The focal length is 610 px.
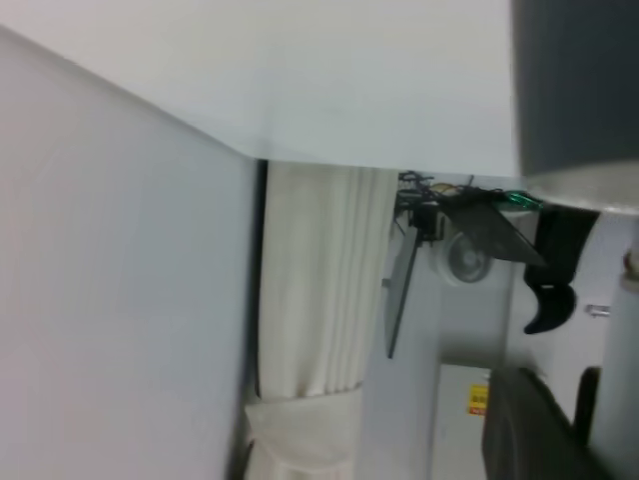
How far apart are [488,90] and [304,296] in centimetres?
50.0

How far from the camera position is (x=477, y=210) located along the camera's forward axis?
78.37 inches

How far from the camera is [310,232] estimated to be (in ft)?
2.682

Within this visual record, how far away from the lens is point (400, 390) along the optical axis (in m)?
3.817

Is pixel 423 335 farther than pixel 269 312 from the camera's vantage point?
Yes

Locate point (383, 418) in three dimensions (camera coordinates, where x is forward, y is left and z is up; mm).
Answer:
(3837, -437, -1088)

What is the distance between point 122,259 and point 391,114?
0.248 metres

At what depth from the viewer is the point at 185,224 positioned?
2.025 feet

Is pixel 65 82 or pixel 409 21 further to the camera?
pixel 65 82

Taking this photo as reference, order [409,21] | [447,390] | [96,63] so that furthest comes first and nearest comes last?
1. [447,390]
2. [96,63]
3. [409,21]

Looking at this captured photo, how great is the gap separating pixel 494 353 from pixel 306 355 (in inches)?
123.81

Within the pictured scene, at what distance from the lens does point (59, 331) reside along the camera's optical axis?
43.2cm

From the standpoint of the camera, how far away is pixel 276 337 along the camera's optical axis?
84.0cm

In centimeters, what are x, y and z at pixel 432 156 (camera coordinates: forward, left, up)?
(64.4, -12.5, 9.4)

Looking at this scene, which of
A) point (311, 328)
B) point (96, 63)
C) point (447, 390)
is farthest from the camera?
point (447, 390)

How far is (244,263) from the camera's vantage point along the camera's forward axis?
819 mm

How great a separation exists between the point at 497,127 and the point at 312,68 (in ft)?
0.598

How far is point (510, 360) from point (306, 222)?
3.236 m

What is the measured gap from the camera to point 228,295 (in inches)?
30.39

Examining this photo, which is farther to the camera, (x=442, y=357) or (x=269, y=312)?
(x=442, y=357)

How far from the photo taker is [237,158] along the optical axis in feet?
2.430

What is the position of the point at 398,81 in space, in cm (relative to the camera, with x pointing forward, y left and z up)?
(36.9, -5.1, 9.9)

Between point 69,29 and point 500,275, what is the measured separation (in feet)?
11.903
